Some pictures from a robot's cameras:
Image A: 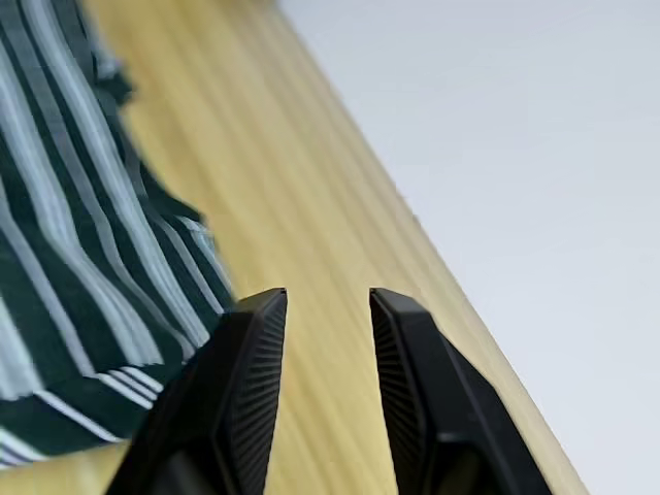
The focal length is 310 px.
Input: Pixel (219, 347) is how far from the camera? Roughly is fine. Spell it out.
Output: sixty-six millimetres
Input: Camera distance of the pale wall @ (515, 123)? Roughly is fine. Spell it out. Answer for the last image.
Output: five hundred sixty-four millimetres
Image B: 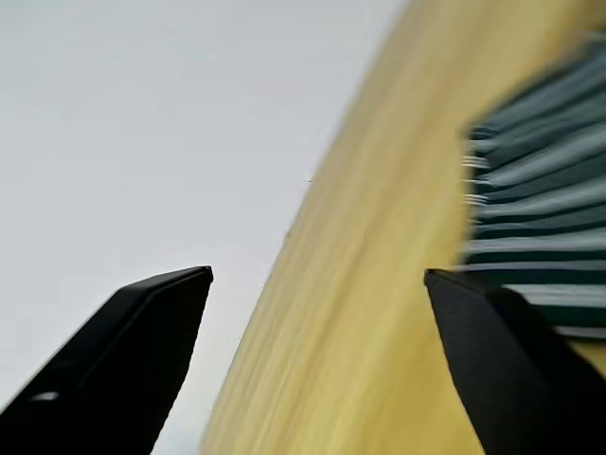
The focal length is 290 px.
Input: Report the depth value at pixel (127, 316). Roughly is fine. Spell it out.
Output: sixty millimetres
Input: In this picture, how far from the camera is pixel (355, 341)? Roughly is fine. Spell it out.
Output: three hundred thirty-nine millimetres
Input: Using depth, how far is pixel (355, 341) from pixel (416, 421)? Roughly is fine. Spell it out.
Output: one hundred twenty-three millimetres
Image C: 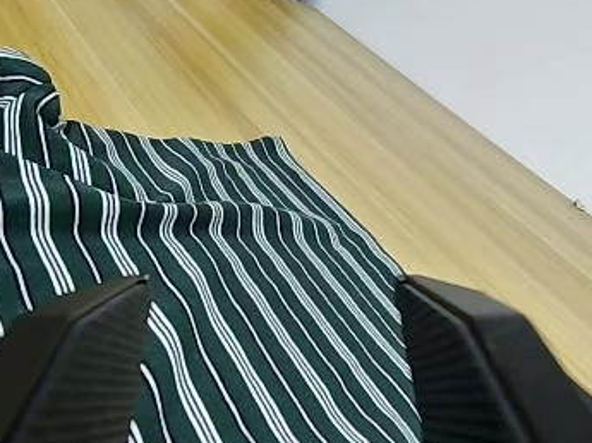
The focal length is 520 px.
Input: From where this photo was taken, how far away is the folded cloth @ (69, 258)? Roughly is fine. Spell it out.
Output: two hundred fifty millimetres
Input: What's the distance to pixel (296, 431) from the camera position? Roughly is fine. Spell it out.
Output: two hundred thirty-one millimetres
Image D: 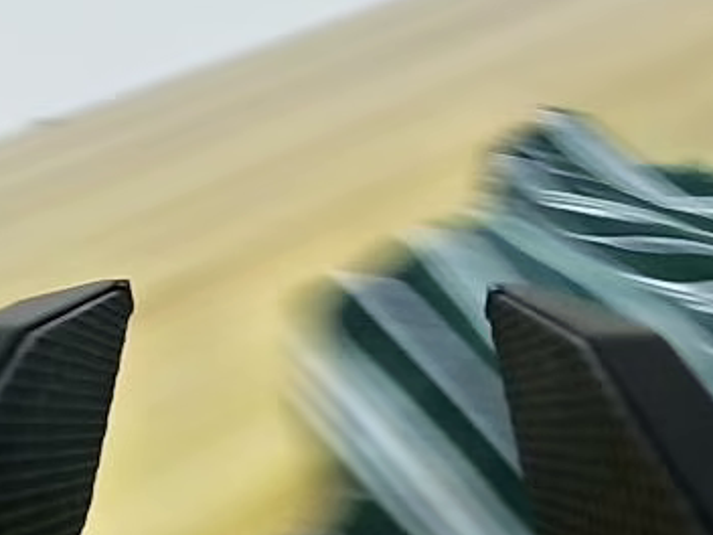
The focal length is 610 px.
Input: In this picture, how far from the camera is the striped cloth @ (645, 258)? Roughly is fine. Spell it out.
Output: two hundred forty millimetres
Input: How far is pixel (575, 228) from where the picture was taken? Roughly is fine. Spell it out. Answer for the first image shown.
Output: five hundred twenty-four millimetres
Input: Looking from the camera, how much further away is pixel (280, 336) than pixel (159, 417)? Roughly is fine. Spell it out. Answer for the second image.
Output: five hundred three millimetres
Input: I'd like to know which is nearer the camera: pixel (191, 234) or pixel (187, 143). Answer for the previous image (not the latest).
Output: pixel (191, 234)
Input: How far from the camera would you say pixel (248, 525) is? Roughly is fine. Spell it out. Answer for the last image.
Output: one hundred seventy-four millimetres
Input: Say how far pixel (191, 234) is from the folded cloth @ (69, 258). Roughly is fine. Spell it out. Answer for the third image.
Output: seventy-seven millimetres
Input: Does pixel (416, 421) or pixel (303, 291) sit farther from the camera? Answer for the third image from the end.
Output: pixel (303, 291)
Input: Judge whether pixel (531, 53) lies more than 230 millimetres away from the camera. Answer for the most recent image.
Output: yep
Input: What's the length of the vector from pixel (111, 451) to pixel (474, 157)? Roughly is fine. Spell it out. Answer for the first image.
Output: six hundred sixty-seven millimetres
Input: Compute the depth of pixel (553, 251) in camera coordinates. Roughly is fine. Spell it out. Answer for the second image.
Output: one hundred ninety-four millimetres
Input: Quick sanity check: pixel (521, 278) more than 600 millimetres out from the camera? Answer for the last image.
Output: nope
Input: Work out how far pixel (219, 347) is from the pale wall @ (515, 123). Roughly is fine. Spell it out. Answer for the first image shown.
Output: six hundred seventy-one millimetres
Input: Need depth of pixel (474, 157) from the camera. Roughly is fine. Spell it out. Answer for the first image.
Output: six hundred five millimetres
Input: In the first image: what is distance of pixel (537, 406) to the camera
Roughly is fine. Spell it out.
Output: five hundred sixty-seven millimetres
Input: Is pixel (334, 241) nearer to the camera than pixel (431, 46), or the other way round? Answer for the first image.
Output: pixel (334, 241)
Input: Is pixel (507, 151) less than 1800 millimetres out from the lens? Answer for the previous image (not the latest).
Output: yep
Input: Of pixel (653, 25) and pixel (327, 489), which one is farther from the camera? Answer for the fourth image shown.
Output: pixel (653, 25)
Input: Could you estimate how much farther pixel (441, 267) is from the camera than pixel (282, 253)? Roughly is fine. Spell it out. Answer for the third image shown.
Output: ninety-two millimetres
